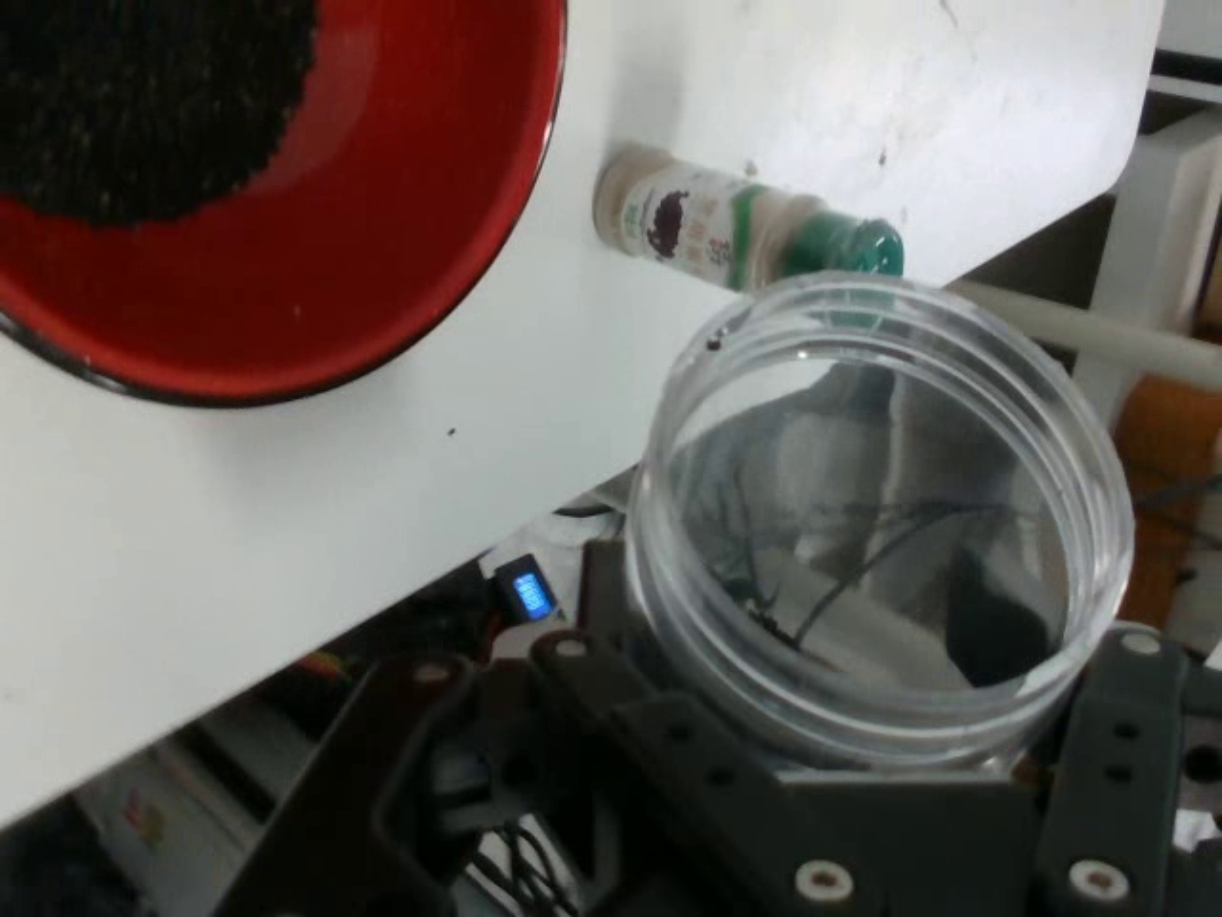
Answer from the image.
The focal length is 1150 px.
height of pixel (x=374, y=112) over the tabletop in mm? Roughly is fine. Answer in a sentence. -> It's 20 millimetres up.
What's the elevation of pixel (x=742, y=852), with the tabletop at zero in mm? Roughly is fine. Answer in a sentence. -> Its height is 234 millimetres.
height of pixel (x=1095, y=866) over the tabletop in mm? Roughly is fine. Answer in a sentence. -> It's 256 millimetres up.
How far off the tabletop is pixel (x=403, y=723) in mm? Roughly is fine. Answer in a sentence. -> It's 190 millimetres up.
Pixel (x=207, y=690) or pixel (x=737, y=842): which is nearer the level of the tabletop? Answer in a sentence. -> It's pixel (x=207, y=690).
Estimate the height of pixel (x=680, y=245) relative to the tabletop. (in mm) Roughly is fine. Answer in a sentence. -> Its height is 38 millimetres.
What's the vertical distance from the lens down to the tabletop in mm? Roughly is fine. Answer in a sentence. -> It's 273 millimetres up.
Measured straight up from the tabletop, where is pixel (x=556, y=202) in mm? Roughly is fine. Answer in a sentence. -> Its height is 0 millimetres.
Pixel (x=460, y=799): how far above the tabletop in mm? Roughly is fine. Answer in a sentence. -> It's 192 millimetres up.
